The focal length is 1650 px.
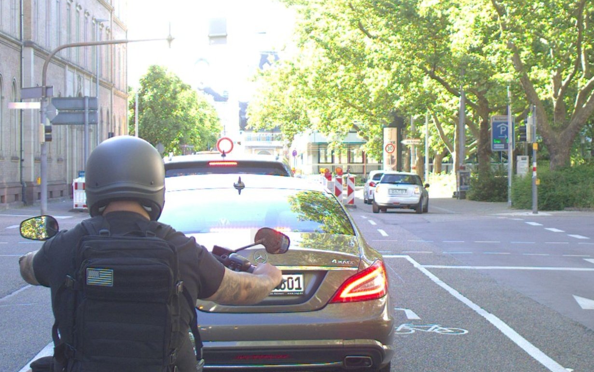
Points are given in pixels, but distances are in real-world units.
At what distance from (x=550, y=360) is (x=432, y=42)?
57.7 m

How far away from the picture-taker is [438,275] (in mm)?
22770

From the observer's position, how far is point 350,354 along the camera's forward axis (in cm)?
965

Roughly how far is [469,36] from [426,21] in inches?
446

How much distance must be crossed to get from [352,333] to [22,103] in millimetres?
48771

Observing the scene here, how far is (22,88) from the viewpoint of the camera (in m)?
57.4

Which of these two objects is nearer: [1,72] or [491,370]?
[491,370]

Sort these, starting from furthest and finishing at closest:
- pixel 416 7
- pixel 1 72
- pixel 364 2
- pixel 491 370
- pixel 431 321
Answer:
pixel 364 2 > pixel 416 7 > pixel 1 72 > pixel 431 321 > pixel 491 370

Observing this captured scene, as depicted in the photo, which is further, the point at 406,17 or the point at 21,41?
the point at 406,17

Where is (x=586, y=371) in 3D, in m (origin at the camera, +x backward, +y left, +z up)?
(-12.29, -2.15, -1.37)

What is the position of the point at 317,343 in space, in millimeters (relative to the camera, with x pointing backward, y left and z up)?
(-9634, -121, -909)

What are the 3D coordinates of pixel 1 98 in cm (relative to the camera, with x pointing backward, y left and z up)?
(-5378, 964, 284)

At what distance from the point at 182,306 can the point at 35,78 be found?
5625 cm

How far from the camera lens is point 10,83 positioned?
55.1 m

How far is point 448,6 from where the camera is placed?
60.6 metres

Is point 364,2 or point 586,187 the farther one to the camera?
point 364,2

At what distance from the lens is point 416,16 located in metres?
70.6

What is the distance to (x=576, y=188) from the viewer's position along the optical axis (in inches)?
2171

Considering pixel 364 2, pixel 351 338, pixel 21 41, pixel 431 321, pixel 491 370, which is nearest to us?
pixel 351 338

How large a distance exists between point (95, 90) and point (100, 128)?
2.24 meters

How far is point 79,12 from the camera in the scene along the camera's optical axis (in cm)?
7097

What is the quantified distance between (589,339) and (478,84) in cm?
5476

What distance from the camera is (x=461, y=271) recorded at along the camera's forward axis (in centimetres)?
2390
